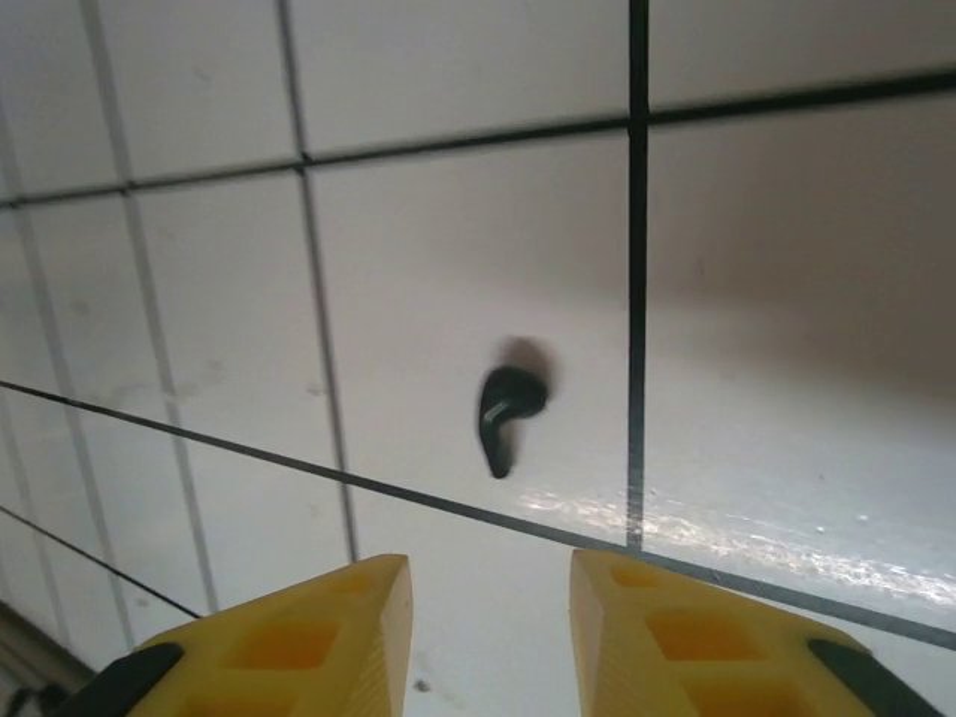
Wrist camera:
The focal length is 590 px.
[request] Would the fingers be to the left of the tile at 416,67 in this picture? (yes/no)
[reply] No.
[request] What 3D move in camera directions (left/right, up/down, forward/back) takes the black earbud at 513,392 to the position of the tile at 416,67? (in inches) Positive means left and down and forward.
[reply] [0.9, -3.1, -0.2]
